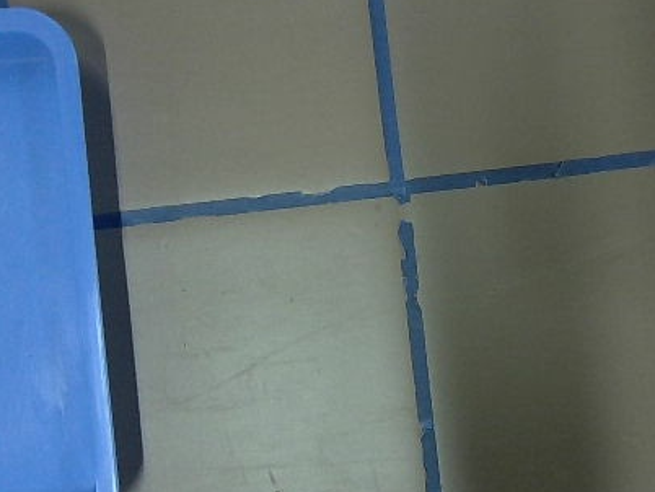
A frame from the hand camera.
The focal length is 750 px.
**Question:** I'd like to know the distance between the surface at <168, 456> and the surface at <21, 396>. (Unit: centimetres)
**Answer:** About 10.4 cm, straight-line.

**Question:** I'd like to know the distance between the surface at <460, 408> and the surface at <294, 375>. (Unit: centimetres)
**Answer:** About 11.1 cm, straight-line.

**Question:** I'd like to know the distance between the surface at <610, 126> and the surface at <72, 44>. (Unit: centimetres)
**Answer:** About 33.7 cm, straight-line.

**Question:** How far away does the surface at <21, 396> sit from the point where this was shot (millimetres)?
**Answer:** Its depth is about 518 mm.

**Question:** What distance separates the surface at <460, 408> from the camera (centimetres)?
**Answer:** I'd estimate 48.7 cm.

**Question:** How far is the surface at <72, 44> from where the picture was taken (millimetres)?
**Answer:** It's 478 mm away.

